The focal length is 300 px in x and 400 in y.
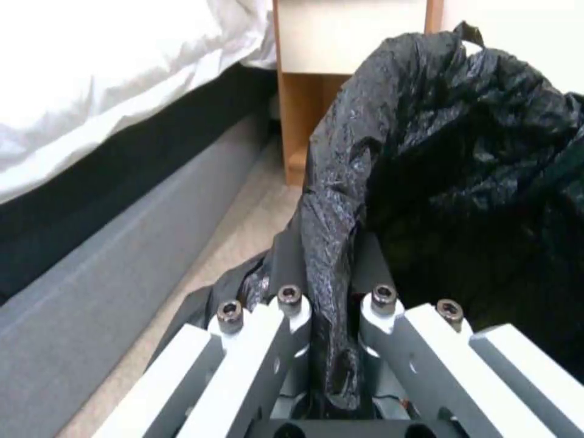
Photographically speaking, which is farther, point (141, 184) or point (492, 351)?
point (141, 184)

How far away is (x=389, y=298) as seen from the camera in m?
0.09

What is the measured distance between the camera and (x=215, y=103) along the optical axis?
0.74 metres

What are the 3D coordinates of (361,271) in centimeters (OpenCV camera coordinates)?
(2.3, 1.3, 10.4)

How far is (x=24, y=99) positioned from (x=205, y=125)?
0.39 m

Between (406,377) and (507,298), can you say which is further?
(507,298)

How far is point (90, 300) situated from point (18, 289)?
0.10 meters

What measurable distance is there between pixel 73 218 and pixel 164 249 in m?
0.19

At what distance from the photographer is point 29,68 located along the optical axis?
37.0 cm

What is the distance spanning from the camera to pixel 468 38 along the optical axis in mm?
148

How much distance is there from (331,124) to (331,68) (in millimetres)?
714

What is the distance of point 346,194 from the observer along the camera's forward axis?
0.10 m

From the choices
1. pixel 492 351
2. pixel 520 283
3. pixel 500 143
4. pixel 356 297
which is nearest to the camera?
pixel 492 351

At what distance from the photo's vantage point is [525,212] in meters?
0.18

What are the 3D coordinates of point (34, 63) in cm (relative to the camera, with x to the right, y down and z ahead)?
(-32.8, -15.0, 37.4)

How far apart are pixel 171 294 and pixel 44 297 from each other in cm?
25.8

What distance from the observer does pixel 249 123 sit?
1.03 meters

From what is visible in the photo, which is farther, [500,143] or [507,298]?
[507,298]

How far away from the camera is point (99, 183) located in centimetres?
50.8

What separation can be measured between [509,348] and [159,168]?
65.7 cm

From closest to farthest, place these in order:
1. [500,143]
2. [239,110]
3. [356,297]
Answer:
[356,297], [500,143], [239,110]

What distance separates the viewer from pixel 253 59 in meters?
0.79

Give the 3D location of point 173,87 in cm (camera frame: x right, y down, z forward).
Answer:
(-23.0, -19.2, 56.4)
